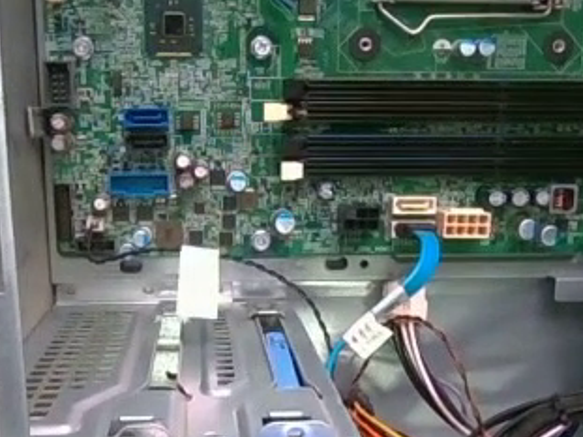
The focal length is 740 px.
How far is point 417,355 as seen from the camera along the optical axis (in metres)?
0.294

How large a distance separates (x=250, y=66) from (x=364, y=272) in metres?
0.094

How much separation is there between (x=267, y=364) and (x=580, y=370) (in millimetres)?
181

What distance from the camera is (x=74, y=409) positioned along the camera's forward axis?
176 mm

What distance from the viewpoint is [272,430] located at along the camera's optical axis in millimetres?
159

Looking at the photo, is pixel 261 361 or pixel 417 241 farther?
pixel 417 241

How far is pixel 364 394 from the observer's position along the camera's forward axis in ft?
1.023

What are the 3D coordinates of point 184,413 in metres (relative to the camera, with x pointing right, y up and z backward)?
(-0.026, -0.047, -0.173)

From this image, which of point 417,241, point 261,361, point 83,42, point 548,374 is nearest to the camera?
point 261,361

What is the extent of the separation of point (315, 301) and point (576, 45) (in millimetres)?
140

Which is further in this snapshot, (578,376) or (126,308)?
(578,376)

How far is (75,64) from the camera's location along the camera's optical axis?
0.275 meters

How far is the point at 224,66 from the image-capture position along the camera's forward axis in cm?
28.3

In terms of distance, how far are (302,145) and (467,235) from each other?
0.073m

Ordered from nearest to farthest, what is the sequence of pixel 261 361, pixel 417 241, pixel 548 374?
1. pixel 261 361
2. pixel 417 241
3. pixel 548 374

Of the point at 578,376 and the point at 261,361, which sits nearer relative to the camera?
the point at 261,361

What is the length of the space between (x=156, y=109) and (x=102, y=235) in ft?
0.170

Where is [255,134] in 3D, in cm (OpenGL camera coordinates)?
(-1.4, 3.1, -28.7)

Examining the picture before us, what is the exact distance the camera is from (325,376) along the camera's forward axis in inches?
8.14

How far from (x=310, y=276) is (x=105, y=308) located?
0.083 metres

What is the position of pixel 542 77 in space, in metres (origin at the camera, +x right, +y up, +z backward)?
(0.096, 0.053, -0.298)

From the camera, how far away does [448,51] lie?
292 mm

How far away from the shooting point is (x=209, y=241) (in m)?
0.291
